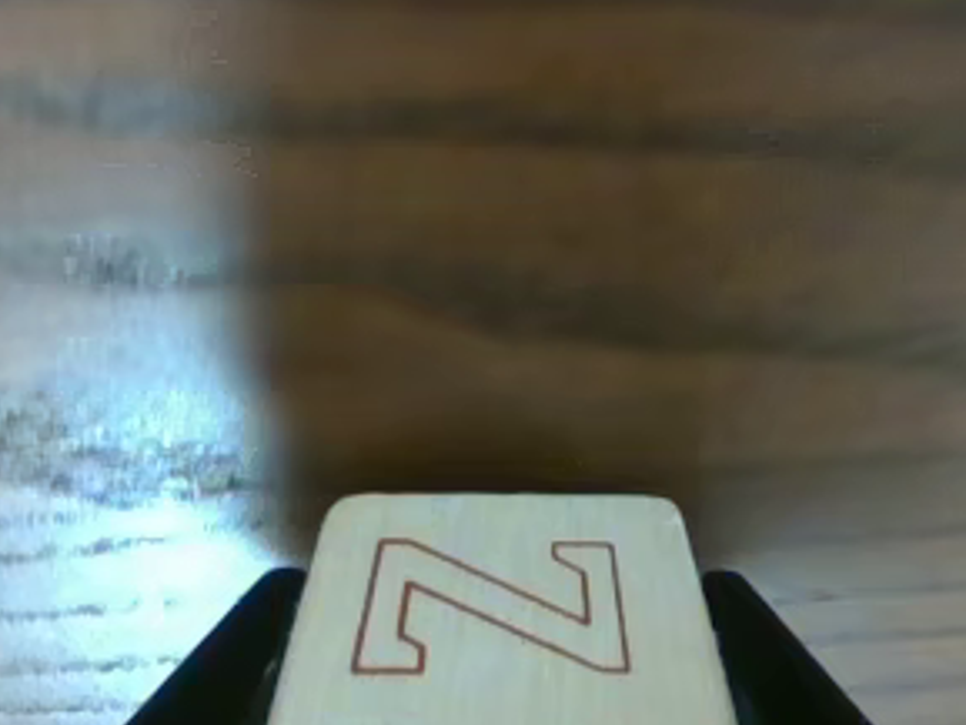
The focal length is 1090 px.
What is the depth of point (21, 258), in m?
0.095
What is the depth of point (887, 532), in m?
0.102
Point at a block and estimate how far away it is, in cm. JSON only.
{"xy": [503, 693], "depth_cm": 7.0}
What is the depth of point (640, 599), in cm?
7.9
